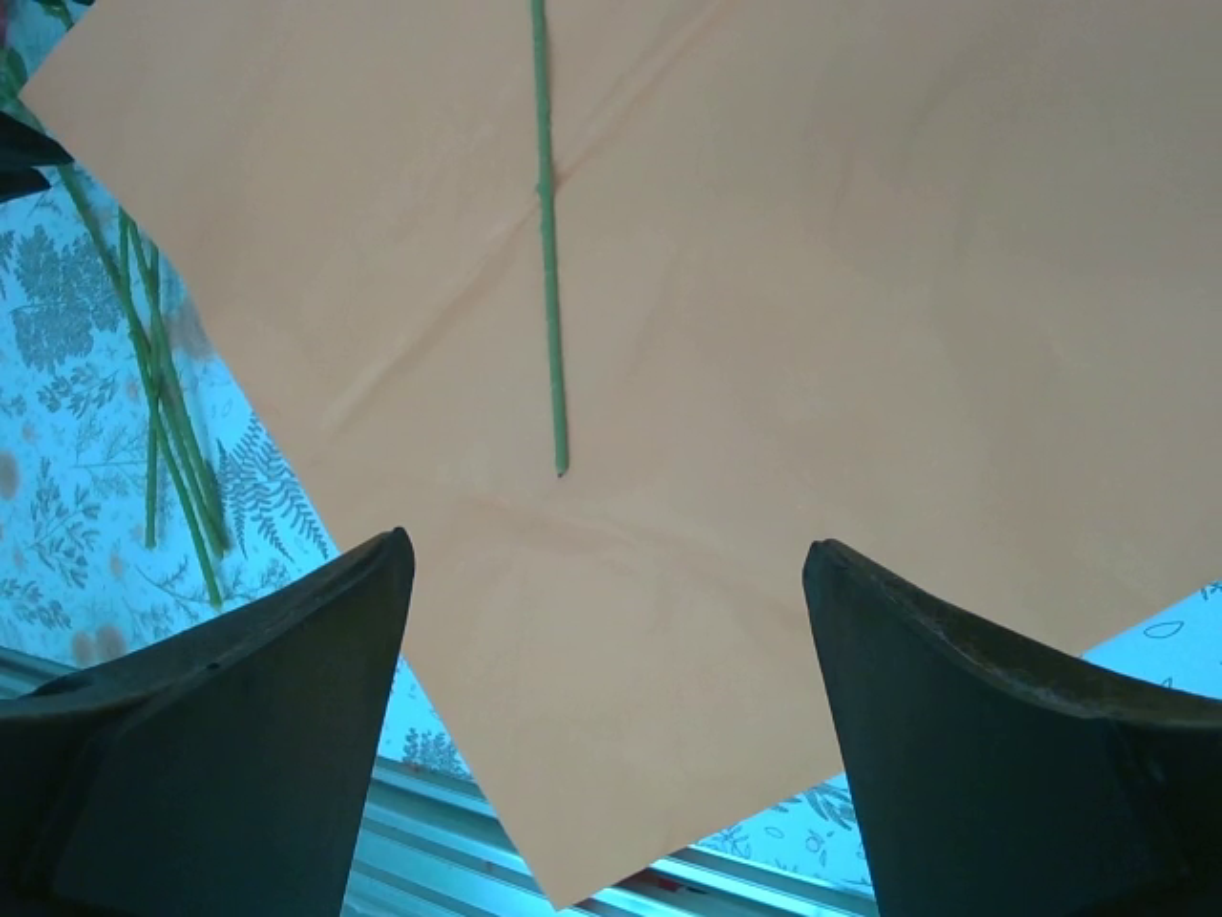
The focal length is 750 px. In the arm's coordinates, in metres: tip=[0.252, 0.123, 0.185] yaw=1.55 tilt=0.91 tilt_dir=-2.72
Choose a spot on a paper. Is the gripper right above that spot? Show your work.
Paper: at (892, 266)
Going straight down, the gripper lands at: (818, 475)
Error right in the picture ≈ 0.026 m
Error up in the picture ≈ 0.080 m
Picture right, in the arm's axes = (cos(yaw), sin(yaw)) = (cos(1.55), sin(1.55)) = (0.021, 1.000)
Picture up, in the arm's axes = (-sin(yaw), cos(yaw)) = (-1.000, 0.021)
Move = error right · picture right + error up · picture up = 0.026 · (0.021, 1.000) + 0.080 · (-1.000, 0.021) = (-0.079, 0.028) m
New position = tip + move = (0.252, 0.123) + (-0.079, 0.028) = (0.173, 0.151) m
Length of the move = √((-0.079)² + 0.028²) = 0.084 m
Lined up (within 0.02 m)? 0.084 ≥ 0.02, so no
